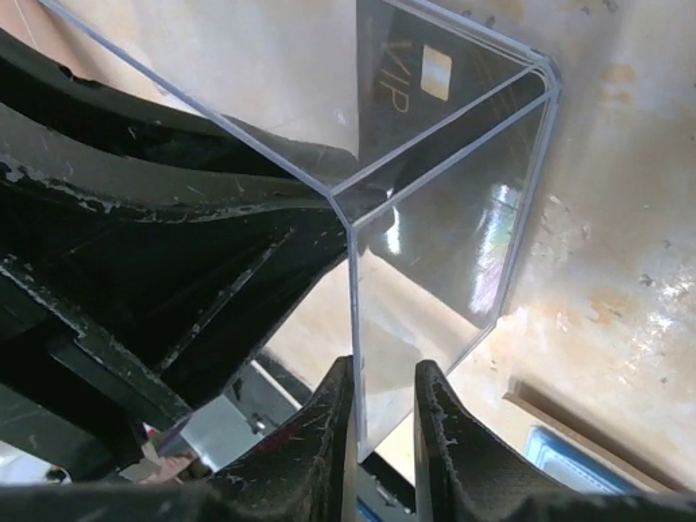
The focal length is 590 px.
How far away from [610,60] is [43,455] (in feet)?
0.456

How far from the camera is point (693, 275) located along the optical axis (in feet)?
0.386

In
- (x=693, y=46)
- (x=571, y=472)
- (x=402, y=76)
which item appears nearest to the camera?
(x=693, y=46)

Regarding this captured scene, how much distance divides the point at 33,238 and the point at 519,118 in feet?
0.326

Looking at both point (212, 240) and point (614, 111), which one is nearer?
point (614, 111)

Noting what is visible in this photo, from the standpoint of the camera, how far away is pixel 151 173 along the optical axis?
0.400 ft

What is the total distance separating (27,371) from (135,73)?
210 millimetres

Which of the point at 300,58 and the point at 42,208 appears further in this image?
the point at 300,58

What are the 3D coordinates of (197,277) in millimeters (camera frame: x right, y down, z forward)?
(-35, 4, 142)

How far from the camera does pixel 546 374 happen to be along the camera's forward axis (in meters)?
0.175

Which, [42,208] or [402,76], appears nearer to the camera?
[42,208]

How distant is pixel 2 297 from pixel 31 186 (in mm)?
23

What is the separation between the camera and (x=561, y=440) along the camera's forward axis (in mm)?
177

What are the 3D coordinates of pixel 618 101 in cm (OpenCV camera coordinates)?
(5.3, -3.1, 11.1)

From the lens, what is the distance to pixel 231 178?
5.39 inches

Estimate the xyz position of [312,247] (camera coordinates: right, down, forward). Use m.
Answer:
(-0.009, -0.003, 0.158)

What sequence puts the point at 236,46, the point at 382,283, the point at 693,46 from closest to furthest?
the point at 693,46, the point at 382,283, the point at 236,46

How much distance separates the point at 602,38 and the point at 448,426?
0.254 ft

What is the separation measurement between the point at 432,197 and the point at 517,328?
6.7 cm

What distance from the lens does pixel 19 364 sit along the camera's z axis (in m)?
0.116

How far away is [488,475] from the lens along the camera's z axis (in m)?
0.075

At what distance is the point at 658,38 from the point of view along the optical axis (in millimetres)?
99

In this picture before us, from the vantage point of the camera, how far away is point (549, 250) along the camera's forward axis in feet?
0.480
